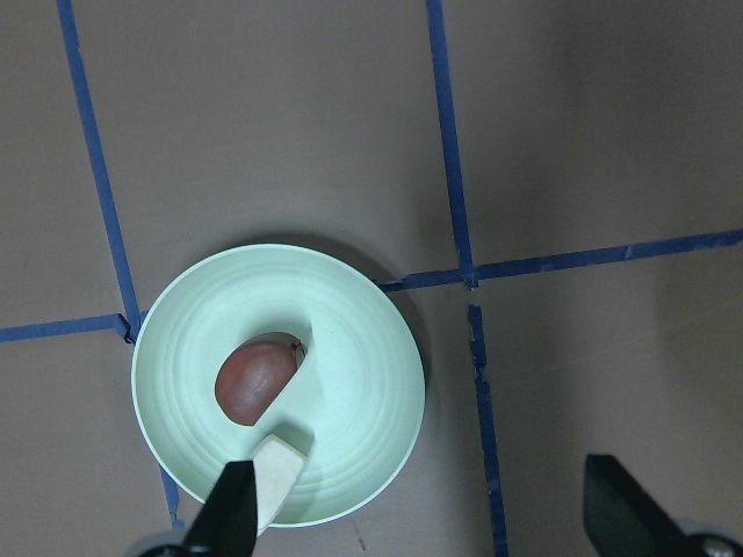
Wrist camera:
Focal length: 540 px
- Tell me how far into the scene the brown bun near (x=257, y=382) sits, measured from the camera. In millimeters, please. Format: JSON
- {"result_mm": 354}
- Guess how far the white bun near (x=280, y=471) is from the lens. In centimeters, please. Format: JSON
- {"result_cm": 38.6}
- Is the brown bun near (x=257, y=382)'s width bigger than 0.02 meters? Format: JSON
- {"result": true}
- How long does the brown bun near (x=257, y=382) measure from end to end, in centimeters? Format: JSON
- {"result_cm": 6.8}
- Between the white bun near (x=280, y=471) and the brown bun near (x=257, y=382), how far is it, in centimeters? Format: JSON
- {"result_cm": 7.7}
